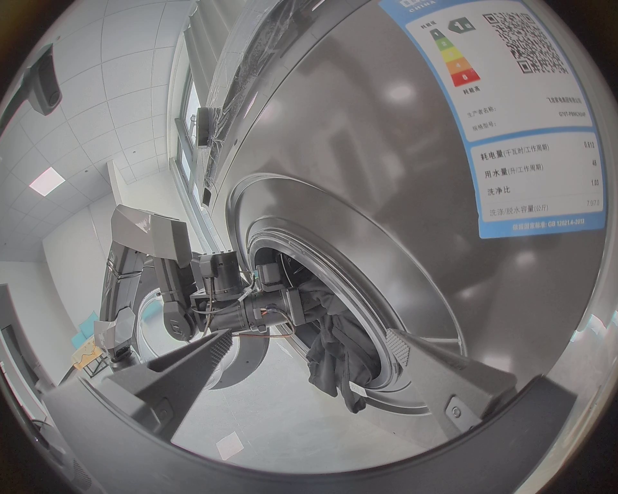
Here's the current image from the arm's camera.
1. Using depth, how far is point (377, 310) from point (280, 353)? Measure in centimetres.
86.7
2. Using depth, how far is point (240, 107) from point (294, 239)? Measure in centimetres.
13.1
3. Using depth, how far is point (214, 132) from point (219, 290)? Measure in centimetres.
19.9
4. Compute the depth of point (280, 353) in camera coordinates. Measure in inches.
31.2
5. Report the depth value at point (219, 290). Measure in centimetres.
21.0
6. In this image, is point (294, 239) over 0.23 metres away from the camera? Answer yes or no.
no
